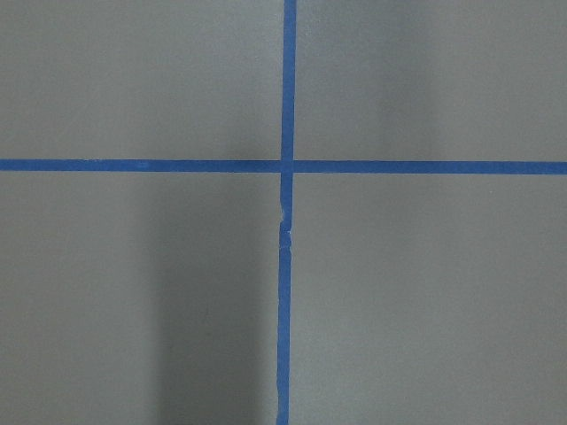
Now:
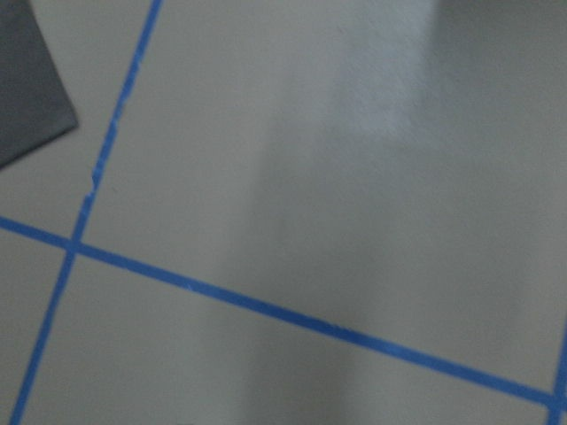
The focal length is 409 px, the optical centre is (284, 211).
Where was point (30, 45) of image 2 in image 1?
out of view
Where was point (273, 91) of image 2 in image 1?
out of view
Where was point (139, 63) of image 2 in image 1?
out of view
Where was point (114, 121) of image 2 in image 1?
out of view
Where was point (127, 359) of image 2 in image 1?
out of view
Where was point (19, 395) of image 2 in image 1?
out of view
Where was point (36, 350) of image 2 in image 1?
out of view
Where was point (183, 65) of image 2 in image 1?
out of view
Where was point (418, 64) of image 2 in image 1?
out of view
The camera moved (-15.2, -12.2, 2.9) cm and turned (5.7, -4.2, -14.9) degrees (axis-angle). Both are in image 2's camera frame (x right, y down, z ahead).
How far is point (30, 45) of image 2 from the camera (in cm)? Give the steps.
Match in image 1: out of view, so can't triangulate
Depth: about 39.7 cm
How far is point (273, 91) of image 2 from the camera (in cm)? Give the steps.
Match in image 1: out of view, so can't triangulate
Depth: about 36.3 cm
